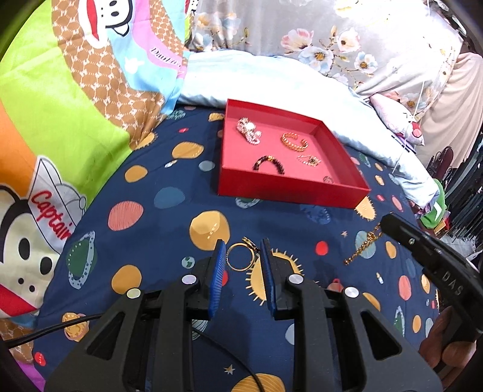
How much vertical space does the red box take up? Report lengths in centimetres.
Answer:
approx. 5.0 cm
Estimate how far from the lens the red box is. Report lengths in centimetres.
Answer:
approx. 33.2 cm
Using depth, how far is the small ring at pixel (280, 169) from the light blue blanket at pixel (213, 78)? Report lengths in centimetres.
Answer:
approx. 37.0 cm
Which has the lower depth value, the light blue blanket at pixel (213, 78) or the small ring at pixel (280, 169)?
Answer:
the small ring
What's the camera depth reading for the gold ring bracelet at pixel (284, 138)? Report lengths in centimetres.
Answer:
approx. 37.0 cm
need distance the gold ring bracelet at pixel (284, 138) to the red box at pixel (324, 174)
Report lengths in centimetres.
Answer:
approx. 11.2 cm
